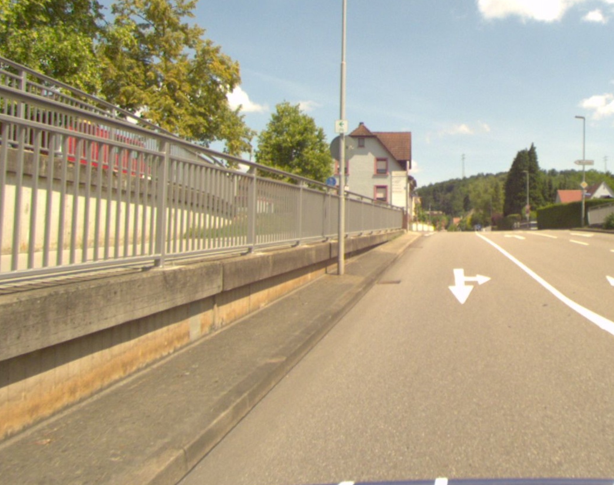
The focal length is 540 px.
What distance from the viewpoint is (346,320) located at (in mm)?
8387

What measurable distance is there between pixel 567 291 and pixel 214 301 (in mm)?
6724

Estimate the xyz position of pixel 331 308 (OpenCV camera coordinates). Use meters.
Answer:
(0.48, 1.04, 8.67)

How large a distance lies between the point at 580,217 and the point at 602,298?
149 feet

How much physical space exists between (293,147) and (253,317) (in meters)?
29.7

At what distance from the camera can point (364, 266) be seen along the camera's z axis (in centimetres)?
1465

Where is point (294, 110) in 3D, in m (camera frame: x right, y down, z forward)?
(-0.52, -9.08, 37.83)

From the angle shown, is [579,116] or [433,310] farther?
[579,116]

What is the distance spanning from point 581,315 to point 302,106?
3215 centimetres

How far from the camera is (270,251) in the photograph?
883 centimetres

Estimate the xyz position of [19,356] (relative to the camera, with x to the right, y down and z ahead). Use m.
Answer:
(-1.66, 0.68, 3.87)

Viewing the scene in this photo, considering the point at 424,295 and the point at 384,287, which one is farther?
the point at 384,287

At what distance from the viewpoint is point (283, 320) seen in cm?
799

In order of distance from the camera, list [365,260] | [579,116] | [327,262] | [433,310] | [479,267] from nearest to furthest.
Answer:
1. [433,310]
2. [327,262]
3. [479,267]
4. [365,260]
5. [579,116]

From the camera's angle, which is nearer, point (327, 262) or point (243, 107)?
point (327, 262)

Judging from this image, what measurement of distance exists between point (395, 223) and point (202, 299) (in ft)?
71.1

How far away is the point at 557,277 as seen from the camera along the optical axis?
11.2 meters

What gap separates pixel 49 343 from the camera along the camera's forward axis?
410 centimetres

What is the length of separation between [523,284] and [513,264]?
3.62m

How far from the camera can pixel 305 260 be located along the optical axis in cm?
1008

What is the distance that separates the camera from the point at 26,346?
12.8ft

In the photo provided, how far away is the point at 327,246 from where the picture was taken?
12.5 metres

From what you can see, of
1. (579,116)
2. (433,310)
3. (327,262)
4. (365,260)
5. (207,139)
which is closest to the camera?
(433,310)
